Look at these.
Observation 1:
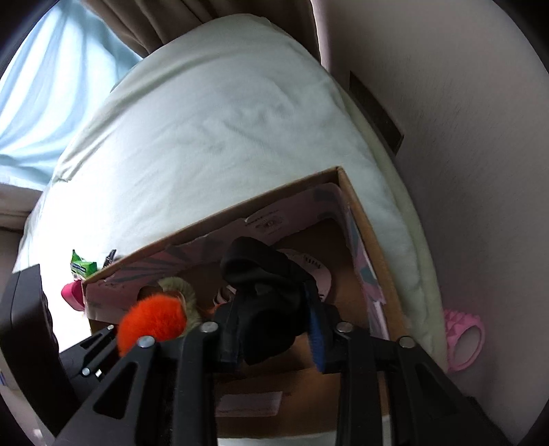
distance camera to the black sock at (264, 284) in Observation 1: 0.10 m
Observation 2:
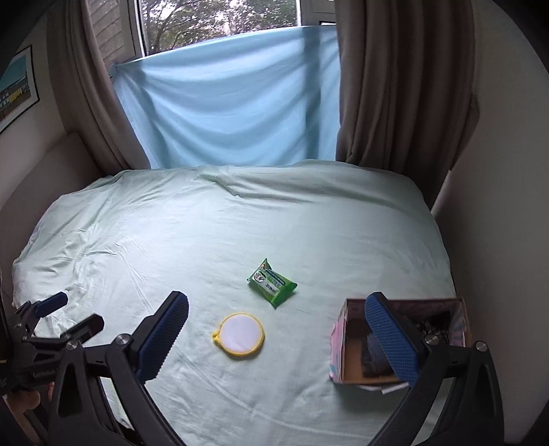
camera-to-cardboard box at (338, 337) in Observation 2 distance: 0.33 m
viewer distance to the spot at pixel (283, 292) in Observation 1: 0.10 m
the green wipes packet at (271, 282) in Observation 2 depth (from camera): 0.47 m
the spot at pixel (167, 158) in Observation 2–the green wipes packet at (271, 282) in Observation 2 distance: 1.04 m
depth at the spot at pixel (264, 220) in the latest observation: 0.62 m
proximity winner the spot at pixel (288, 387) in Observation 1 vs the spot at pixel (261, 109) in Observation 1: the spot at pixel (288, 387) in Observation 1
